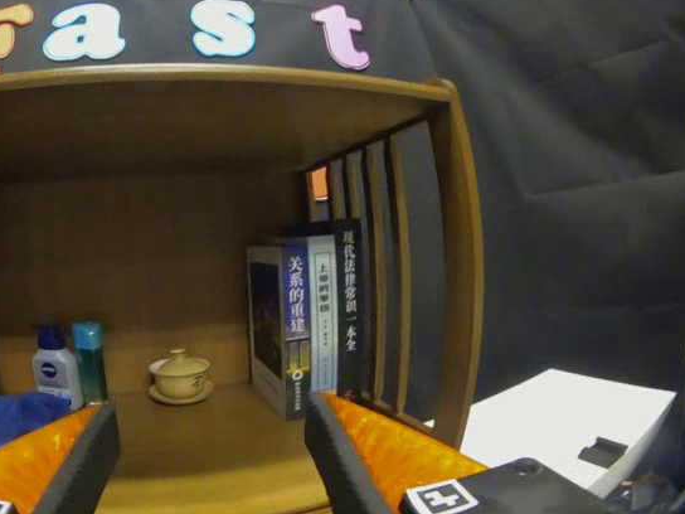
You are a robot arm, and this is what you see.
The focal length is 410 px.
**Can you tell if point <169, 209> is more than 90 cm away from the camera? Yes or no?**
No.

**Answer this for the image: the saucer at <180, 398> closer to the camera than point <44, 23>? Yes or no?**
Yes.

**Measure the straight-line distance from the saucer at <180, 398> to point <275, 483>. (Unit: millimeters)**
I get 235 mm.

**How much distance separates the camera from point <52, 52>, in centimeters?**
The depth is 82.9 cm.

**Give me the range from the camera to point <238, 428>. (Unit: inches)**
Depth: 18.4 in.

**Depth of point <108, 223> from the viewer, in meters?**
0.526 m.

